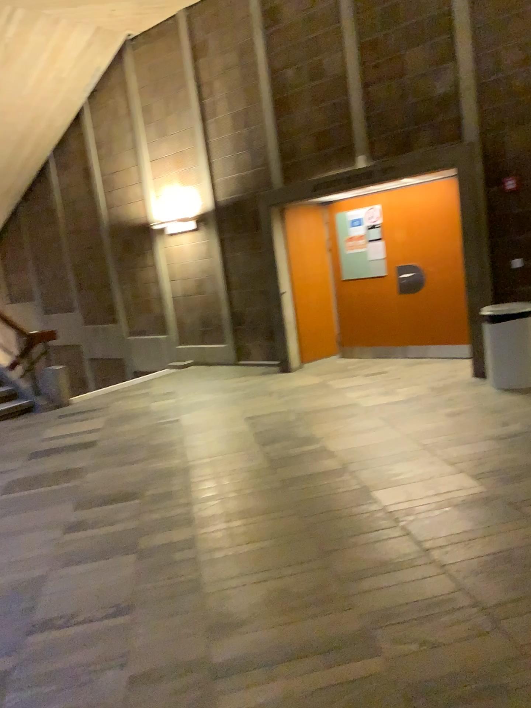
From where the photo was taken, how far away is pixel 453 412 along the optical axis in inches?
192

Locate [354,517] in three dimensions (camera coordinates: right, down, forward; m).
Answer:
(0.49, 0.93, 3.20)

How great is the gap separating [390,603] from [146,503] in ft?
6.10

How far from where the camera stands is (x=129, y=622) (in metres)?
2.49

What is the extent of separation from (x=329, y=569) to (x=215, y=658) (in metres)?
0.71

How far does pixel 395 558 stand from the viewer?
8.95ft

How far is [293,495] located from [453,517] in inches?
38.4

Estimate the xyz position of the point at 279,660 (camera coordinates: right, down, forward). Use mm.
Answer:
(55, 1143, 2133)

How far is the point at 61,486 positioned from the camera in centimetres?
425

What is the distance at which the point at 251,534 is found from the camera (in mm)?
3160

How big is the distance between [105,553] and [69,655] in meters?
0.85

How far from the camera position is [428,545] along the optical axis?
2.81 metres

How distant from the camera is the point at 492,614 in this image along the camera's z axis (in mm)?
2246

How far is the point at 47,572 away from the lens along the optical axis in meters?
3.01

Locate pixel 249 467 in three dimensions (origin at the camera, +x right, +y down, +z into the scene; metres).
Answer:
(-0.11, 0.86, 4.17)

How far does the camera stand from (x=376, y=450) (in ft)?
13.8
